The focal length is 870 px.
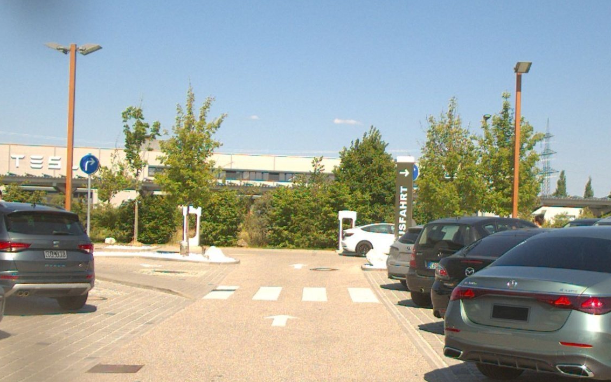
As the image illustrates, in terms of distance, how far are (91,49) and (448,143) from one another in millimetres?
11016

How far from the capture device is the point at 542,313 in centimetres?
716

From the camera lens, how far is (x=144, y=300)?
53.7 feet

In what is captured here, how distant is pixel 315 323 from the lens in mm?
13049

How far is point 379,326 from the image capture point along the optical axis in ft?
40.9

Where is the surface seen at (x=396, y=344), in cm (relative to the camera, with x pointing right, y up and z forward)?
(114, -183, 1079)

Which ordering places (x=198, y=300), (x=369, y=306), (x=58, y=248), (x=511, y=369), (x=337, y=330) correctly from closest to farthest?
(x=511, y=369) < (x=337, y=330) < (x=58, y=248) < (x=369, y=306) < (x=198, y=300)

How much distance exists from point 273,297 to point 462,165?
1208 cm

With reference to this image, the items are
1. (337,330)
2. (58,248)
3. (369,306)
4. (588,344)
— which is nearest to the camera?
(588,344)

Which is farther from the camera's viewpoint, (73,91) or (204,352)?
(73,91)

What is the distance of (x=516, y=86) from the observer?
26.6m

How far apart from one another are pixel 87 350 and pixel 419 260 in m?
7.01

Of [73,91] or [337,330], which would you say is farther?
[73,91]

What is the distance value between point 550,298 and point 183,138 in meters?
21.3

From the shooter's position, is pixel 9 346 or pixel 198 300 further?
pixel 198 300

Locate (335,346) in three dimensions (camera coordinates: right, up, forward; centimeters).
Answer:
(37, -180, 1052)

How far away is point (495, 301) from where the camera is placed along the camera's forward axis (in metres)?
7.48

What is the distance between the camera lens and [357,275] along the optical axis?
2241 cm

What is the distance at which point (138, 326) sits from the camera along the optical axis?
12.8m

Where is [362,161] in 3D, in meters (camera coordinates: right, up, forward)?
(2.97, 1.46, 44.82)

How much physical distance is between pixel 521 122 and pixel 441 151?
2.67 m

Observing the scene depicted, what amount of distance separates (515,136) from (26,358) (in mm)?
20666

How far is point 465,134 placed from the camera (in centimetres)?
2756
